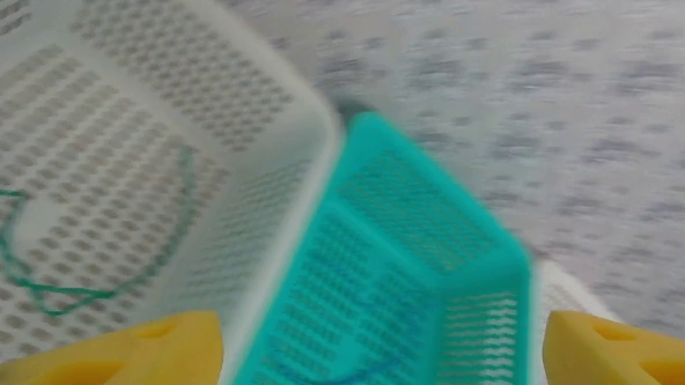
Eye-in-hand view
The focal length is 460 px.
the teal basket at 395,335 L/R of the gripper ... Right
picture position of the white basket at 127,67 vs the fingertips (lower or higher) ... Higher
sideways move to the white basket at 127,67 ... Left 20.9 cm
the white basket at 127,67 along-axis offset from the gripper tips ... 29.9 cm
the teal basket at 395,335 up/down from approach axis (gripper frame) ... Down 28.1 cm
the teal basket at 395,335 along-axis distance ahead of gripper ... 27.1 cm
